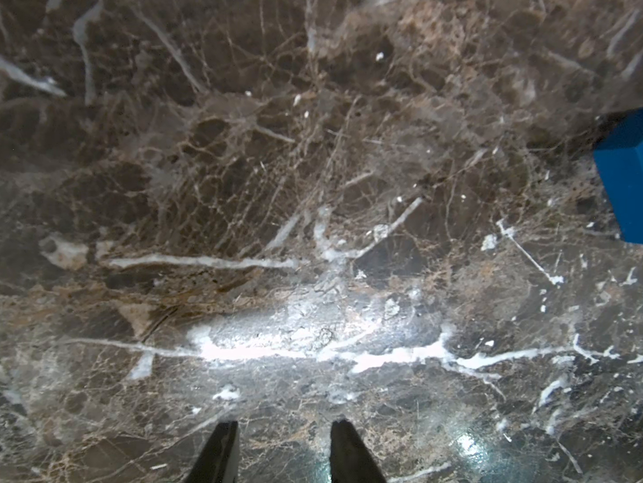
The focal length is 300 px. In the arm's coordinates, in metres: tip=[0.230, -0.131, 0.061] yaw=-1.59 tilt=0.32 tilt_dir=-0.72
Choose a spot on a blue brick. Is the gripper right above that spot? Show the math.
Blue brick: pixel (637, 182)
Going straight down, the gripper lands at: (260, 351)
Error right in the image ≈ 0.194 m
Error up in the image ≈ 0.076 m
Image right, in the arm's axes = (cos(yaw), sin(yaw)) = (cos(-1.59), sin(-1.59)) = (-0.019, -1.000)
Image up, in the arm's axes = (-sin(yaw), cos(yaw)) = (1.000, -0.019)
Move = error right × image right + error up × image up = 0.194 × (-0.019, -1.000) + 0.076 × (1.000, -0.019) = (0.072, -0.195) m
New position = tip + move = (0.230, -0.131) + (0.072, -0.195) = (0.302, -0.326) m
Length of the move = √(0.072² + (-0.195)²) = 0.208 m
Lined up (within 0.02 m)? 0.208 ≥ 0.02, so no
